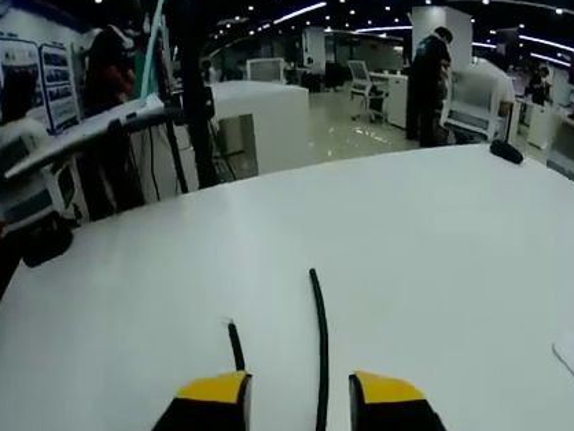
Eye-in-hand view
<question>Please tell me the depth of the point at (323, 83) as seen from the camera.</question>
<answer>550.7cm, roughly.</answer>
